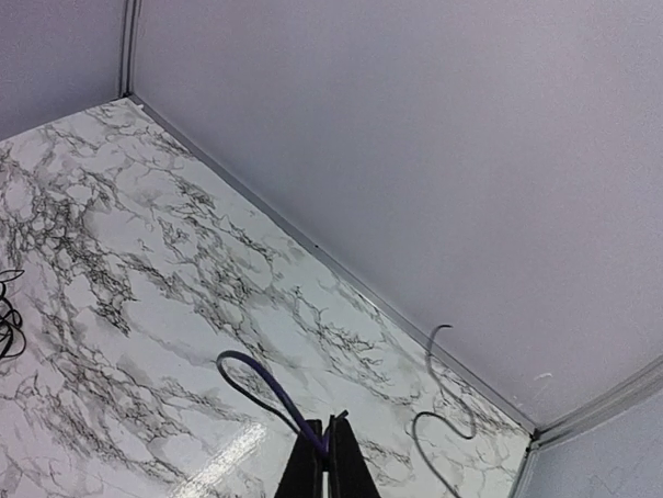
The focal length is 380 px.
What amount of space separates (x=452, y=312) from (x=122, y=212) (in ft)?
1.821

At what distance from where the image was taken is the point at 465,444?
1.587ft

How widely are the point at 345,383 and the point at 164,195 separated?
430 millimetres

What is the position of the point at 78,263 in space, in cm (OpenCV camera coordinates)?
(-36.8, 2.3, 46.5)

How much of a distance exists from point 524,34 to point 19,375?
712 mm

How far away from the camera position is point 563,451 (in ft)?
1.571

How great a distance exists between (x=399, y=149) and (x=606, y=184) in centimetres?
27.5

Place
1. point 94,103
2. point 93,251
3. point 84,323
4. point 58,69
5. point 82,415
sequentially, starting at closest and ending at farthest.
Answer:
point 82,415 → point 84,323 → point 93,251 → point 58,69 → point 94,103

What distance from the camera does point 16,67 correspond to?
53.2 cm

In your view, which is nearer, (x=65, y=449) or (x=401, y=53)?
(x=65, y=449)

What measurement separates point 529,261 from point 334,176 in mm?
314

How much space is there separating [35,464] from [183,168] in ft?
1.833

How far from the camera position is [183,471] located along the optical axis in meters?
0.349

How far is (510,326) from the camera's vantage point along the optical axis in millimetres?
513

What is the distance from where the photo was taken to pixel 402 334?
0.588 m

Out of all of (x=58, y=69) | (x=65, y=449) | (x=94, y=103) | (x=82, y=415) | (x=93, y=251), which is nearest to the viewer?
(x=65, y=449)

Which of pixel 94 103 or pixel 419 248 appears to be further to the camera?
pixel 94 103

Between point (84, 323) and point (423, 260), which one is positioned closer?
point (84, 323)

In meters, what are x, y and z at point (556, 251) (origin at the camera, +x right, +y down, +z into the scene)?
(0.288, 0.005, 0.426)

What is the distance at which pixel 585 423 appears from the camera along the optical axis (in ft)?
1.536

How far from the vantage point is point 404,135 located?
1.580 feet

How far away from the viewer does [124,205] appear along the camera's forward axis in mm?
566

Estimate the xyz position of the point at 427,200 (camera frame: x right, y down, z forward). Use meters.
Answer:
(0.133, -0.067, 0.507)
